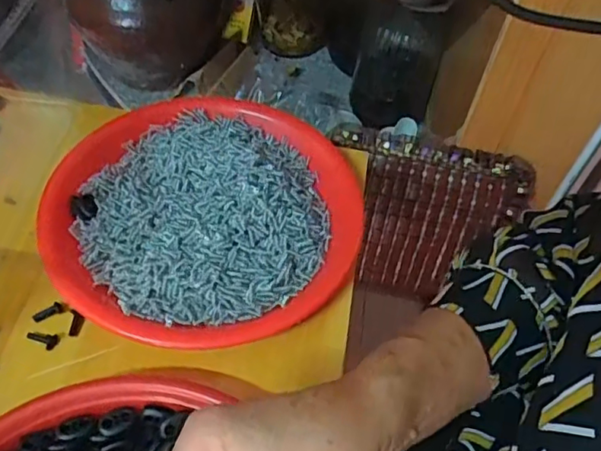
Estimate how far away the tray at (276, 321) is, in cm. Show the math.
Edges: (36, 222), (363, 222)
Physical span ≈ 24.3 cm
Apparent span = 363 - 36 = 327 px
Focal length ≈ 560 px
Distance from the camera = focal length × physical span / apparent span = 560 × 24.3 / 327 = 41.6 cm
